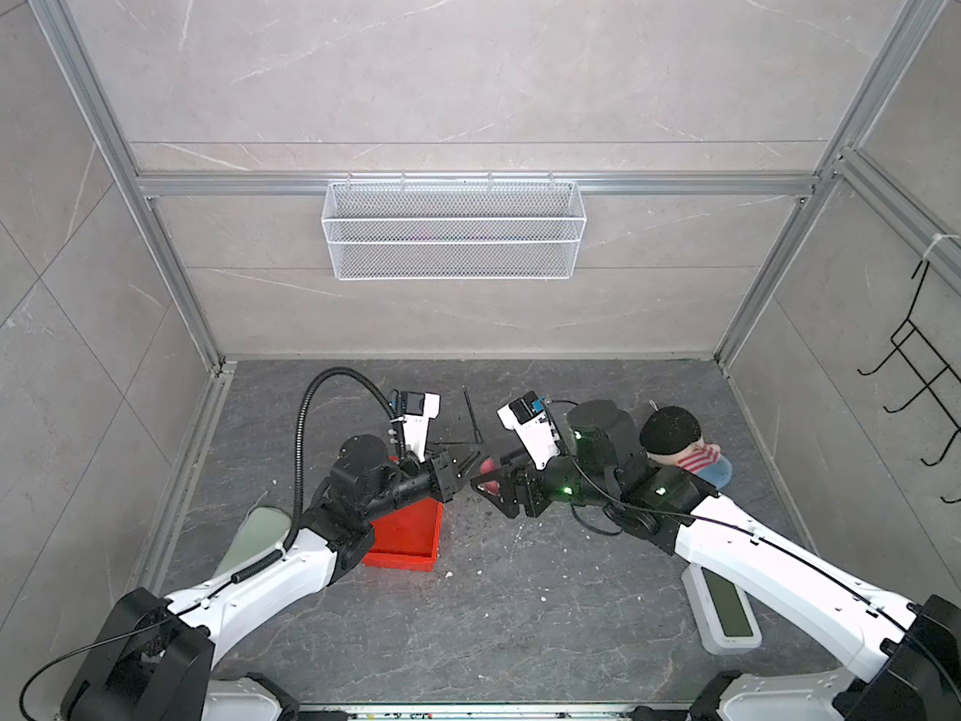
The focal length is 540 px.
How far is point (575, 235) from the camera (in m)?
0.905
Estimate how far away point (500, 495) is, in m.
0.697
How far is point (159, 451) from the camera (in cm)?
105.8
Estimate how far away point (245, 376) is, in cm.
120.5
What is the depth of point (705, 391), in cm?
118.0
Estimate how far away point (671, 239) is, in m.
1.043
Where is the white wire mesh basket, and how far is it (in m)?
(530, 234), 0.908 m
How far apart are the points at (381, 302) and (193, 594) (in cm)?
79.7
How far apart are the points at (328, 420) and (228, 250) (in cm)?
39.3
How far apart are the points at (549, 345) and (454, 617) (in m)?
0.667
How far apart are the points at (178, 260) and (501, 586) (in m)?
0.878
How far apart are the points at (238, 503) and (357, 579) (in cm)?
28.1
